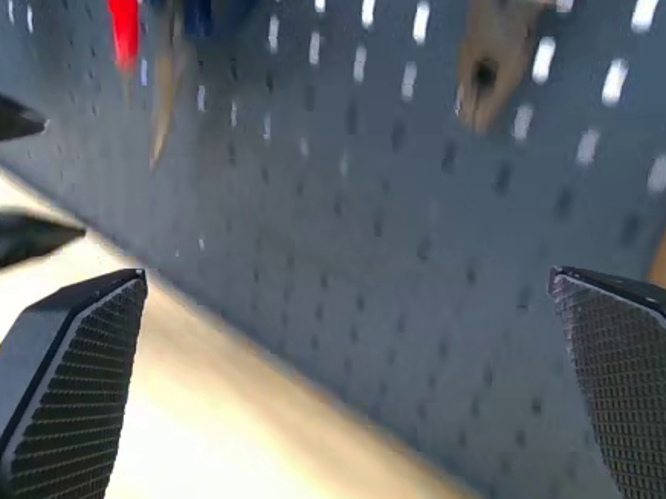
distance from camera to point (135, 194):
0.374 meters.
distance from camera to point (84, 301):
0.080 meters.
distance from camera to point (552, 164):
0.209 meters.
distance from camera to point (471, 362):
0.273 meters.
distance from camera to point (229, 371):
0.308 meters.
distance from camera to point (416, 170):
0.240 meters.
